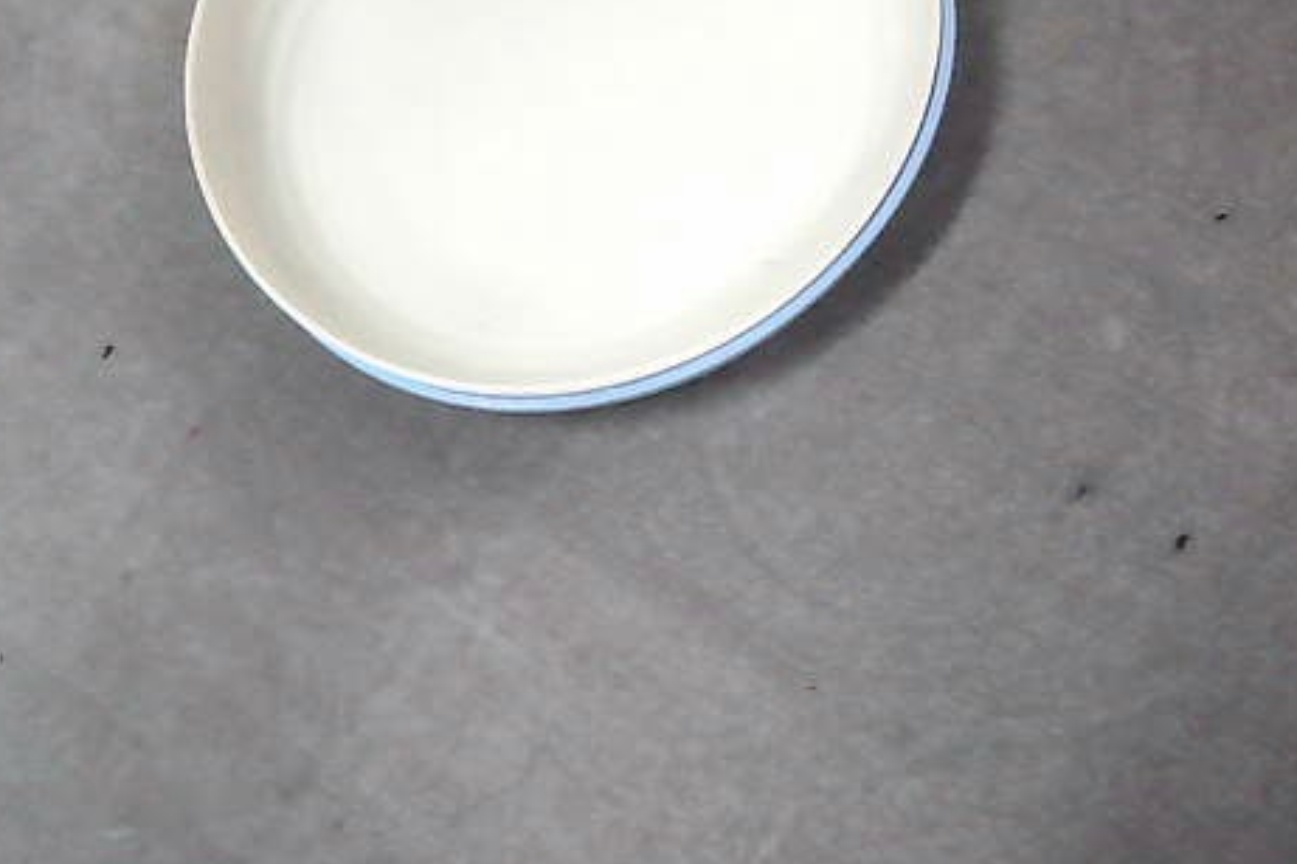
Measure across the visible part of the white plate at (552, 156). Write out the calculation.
Physical size: about 19.0 cm
Opposite edges: (198, 181), (912, 181)
Apparent size = 912 - 198 = 714 px
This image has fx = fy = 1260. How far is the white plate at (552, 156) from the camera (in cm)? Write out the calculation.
Depth = focal length * physical size / apparent size = 1260 * 19.0 / 714 = 33.5 cm
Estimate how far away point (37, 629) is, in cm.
37.4
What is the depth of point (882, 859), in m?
0.298
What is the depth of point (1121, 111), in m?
0.327
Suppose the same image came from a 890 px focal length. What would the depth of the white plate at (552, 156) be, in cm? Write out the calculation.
Depth = focal length * physical size / apparent size = 890 * 19.0 / 714 = 23.7 cm
